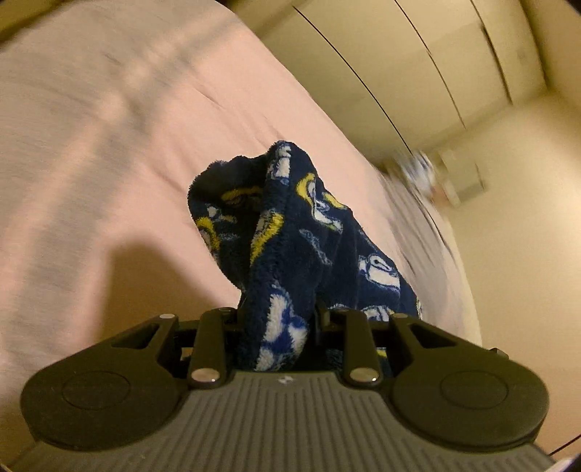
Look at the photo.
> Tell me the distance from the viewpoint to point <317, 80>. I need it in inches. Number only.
65.8
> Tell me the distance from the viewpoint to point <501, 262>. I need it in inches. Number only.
50.4
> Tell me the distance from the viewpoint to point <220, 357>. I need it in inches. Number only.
2.7
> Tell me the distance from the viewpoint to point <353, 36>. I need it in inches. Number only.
55.3
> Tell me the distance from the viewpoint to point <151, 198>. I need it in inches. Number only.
11.3
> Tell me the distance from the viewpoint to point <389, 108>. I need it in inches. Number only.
71.8
